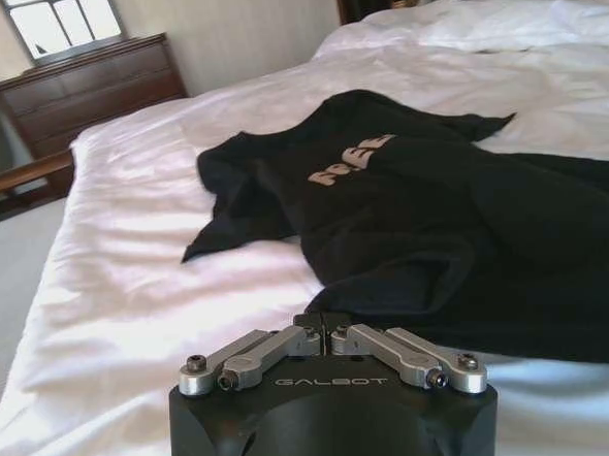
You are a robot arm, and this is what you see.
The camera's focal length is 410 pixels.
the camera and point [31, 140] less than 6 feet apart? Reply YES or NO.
NO

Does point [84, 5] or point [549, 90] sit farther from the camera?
point [84, 5]

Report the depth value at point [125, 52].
8.9 feet

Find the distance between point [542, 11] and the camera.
3.0 feet

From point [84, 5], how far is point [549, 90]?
10.7 feet

